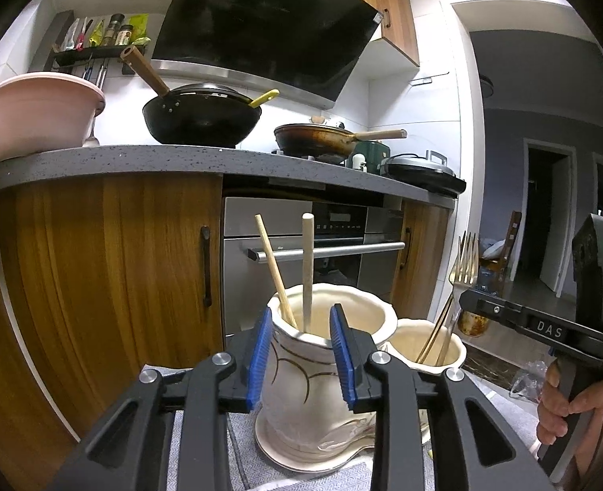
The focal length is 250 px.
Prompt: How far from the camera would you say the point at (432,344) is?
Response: The point at (432,344) lies at roughly 19 centimetres from the camera.

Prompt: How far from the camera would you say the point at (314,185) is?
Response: The point at (314,185) lies at roughly 55 centimetres from the camera.

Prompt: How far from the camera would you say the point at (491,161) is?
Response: The point at (491,161) lies at roughly 252 centimetres from the camera.

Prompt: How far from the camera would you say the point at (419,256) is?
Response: The point at (419,256) lies at roughly 89 centimetres from the camera.

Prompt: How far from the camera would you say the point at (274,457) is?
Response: The point at (274,457) lies at roughly 14 centimetres from the camera.

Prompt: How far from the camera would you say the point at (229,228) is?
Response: The point at (229,228) lies at roughly 44 centimetres from the camera.

